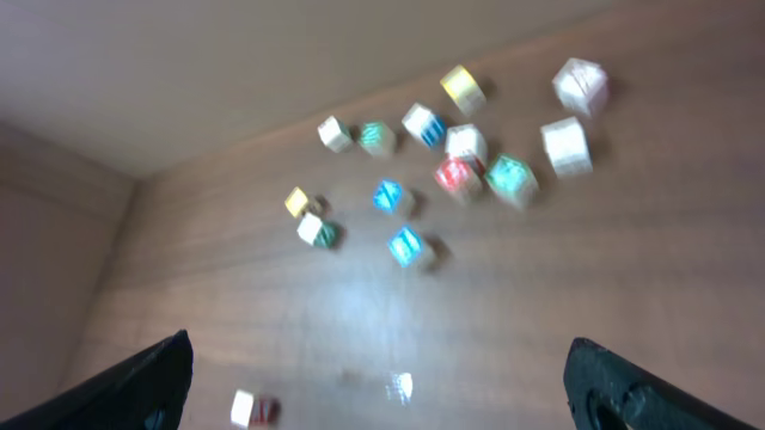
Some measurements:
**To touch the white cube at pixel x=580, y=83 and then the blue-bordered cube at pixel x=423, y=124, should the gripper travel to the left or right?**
left

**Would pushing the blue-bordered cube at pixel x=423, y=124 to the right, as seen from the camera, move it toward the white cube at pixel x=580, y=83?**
yes

